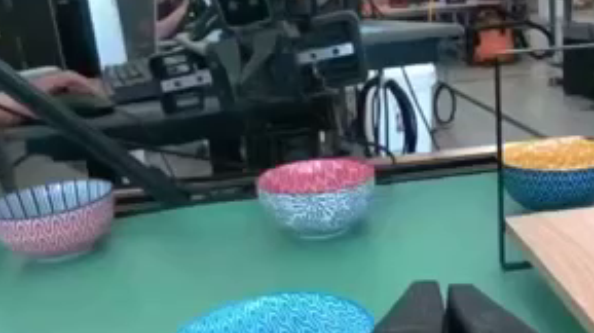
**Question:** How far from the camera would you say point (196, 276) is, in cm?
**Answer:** roughly 60.7 cm

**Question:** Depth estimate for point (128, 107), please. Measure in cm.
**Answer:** roughly 120.7 cm

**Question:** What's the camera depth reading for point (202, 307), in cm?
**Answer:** roughly 54.6 cm

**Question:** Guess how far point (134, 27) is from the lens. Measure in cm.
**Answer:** roughly 221.6 cm

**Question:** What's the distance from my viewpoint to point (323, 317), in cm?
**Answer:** roughly 40.6 cm

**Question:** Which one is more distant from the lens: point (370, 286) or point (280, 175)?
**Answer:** point (280, 175)

